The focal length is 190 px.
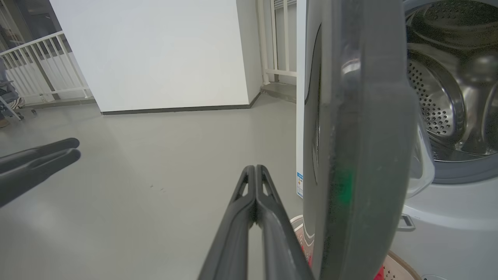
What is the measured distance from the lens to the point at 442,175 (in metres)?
0.35

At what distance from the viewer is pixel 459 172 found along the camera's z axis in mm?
335

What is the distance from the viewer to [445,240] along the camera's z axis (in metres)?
0.36

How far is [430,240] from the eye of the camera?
38.8 centimetres

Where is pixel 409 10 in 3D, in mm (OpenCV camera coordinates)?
(269, -241, 297)

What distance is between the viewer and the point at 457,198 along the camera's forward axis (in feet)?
1.09

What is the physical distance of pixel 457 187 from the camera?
0.33m

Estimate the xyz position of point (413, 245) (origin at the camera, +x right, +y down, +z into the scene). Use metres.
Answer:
(0.385, 0.208, 0.425)

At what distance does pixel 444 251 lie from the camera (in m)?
0.37

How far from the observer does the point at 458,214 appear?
336mm

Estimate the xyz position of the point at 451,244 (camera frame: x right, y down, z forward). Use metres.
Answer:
(0.403, 0.176, 0.354)

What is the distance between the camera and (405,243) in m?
0.44
